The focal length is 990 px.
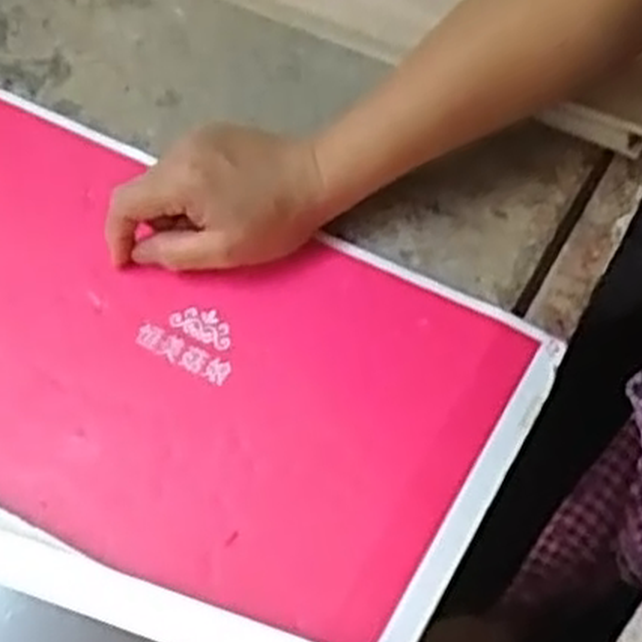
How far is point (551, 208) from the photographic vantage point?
56.5 cm

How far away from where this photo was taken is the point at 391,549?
46.6cm

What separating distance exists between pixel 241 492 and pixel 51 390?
128 mm

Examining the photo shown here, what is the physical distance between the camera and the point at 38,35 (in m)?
0.733

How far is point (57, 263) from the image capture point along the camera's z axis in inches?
23.52

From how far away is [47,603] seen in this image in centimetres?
45.8

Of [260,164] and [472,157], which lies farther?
[472,157]

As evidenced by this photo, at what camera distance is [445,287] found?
0.543 m

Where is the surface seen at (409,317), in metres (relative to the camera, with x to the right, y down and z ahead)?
(0.049, -0.002, 0.543)

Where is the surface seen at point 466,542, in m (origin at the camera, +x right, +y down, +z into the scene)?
(0.067, 0.102, 0.465)

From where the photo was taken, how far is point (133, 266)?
1.884ft

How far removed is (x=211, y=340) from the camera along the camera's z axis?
0.545 m

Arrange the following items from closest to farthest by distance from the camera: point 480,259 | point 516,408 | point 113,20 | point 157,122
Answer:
point 516,408 → point 480,259 → point 157,122 → point 113,20

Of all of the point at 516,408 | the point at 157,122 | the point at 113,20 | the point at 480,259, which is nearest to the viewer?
the point at 516,408

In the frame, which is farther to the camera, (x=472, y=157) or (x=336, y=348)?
(x=472, y=157)

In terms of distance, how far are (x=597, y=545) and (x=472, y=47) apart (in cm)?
29.4

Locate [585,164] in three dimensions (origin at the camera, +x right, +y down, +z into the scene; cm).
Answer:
(15.8, -9.3, 58.3)

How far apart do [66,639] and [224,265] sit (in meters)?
0.207

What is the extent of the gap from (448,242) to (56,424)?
23.5cm

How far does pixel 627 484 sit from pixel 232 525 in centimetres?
23.8

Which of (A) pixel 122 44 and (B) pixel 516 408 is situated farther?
(A) pixel 122 44

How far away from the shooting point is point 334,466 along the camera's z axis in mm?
497

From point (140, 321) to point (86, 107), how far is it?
0.189 meters
